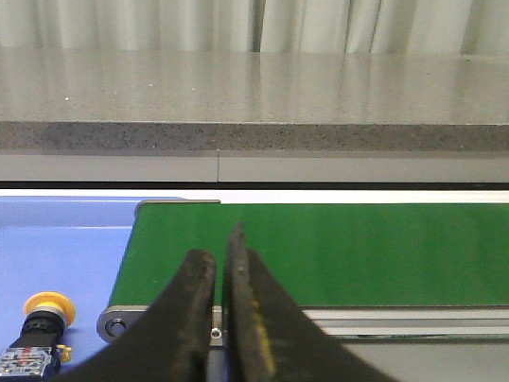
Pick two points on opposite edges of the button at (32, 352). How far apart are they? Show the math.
Physical span ≈ 3.8 cm
Edge pixels: (13, 342), (61, 367)
Apparent span = √((61 − 13)² + (367 − 342)²) = 54 px
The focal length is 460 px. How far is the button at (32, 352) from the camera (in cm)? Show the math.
Depth = focal length × physical span / apparent span = 460 × 3.8 / 54 = 32.4 cm
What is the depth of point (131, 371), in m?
0.065
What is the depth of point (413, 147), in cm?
60.9
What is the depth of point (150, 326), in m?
0.079
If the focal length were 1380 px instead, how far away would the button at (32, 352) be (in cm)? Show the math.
Depth = focal length × physical span / apparent span = 1380 × 3.8 / 54 = 97.1 cm
